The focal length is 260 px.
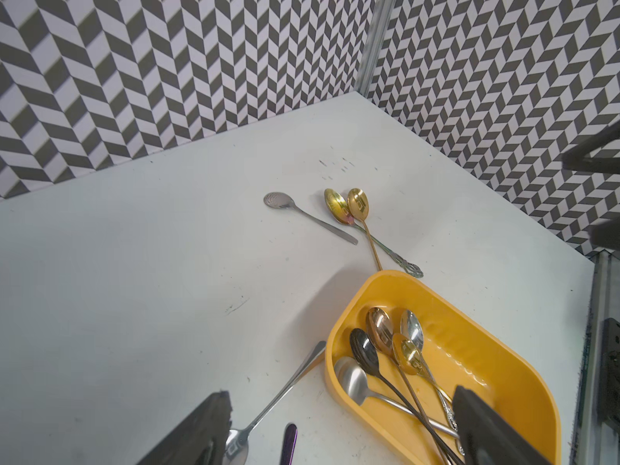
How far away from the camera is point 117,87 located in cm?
38.9

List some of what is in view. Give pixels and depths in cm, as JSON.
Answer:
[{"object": "silver spoon", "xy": [276, 398], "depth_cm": 27.0}]

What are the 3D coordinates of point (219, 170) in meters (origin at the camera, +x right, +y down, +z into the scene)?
(-0.154, -0.098, 0.471)

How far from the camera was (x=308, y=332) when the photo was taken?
319mm

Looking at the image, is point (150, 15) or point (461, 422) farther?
point (150, 15)

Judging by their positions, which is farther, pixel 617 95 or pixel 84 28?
pixel 617 95

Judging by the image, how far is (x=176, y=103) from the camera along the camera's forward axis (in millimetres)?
455

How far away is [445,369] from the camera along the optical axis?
31.3cm

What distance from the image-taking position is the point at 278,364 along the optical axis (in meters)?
0.29

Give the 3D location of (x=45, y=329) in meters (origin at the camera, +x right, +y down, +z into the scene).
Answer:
(-0.269, 0.094, 0.283)

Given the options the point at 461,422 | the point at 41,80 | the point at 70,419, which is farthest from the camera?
the point at 41,80

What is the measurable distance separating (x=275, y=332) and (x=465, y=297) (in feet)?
0.99

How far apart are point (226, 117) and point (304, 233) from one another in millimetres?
285

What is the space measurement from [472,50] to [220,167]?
1.965 feet

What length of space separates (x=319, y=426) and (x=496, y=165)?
2.236 feet

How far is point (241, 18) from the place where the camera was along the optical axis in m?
0.45

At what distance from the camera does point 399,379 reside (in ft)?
0.98

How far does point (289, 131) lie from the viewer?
0.58 meters
